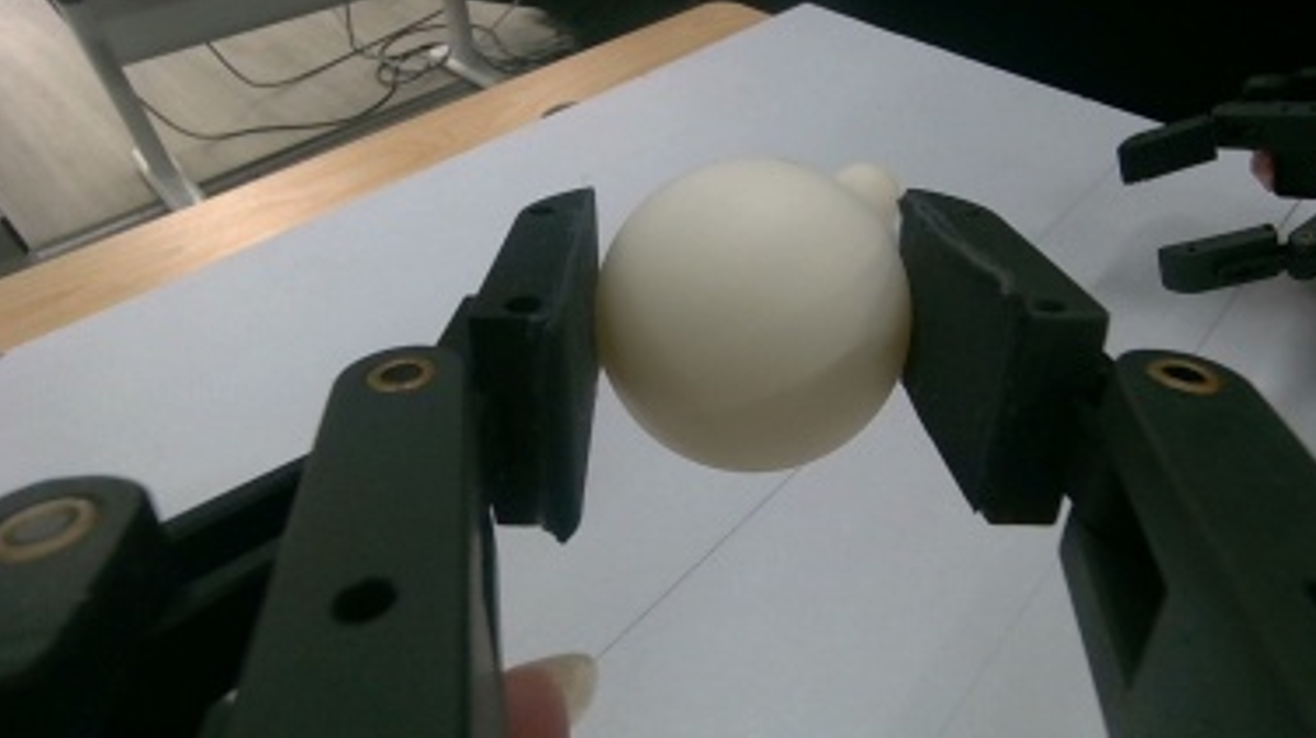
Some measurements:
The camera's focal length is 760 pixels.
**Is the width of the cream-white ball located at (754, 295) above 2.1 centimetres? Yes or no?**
yes

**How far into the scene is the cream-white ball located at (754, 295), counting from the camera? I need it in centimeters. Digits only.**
9.9

